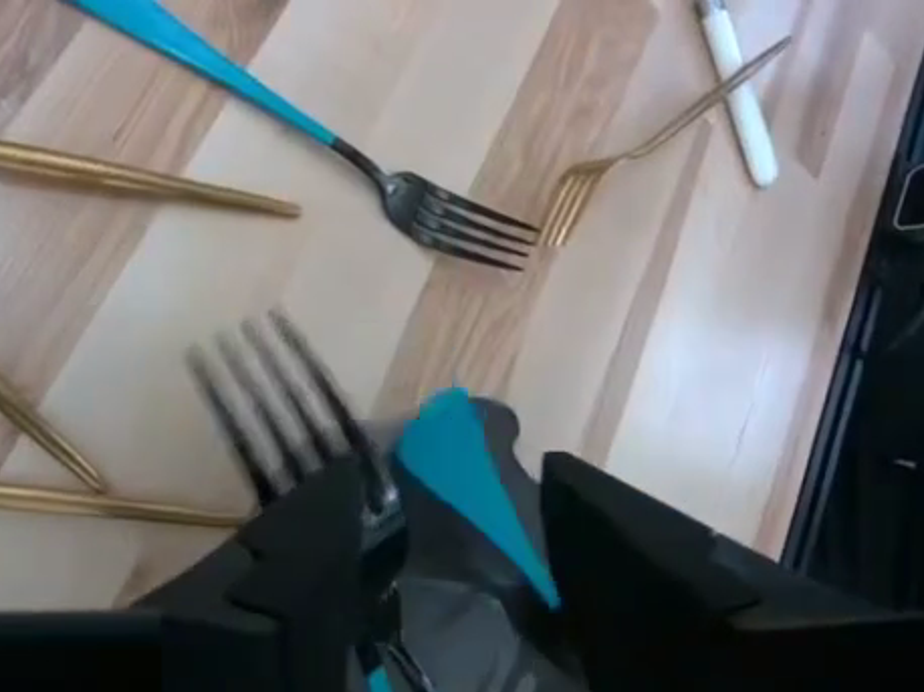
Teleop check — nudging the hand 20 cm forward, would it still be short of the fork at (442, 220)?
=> no
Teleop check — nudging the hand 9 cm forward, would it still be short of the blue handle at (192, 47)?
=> yes
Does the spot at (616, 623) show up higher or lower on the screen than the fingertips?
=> lower
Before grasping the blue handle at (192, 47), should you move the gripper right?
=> no
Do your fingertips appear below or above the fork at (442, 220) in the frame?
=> below
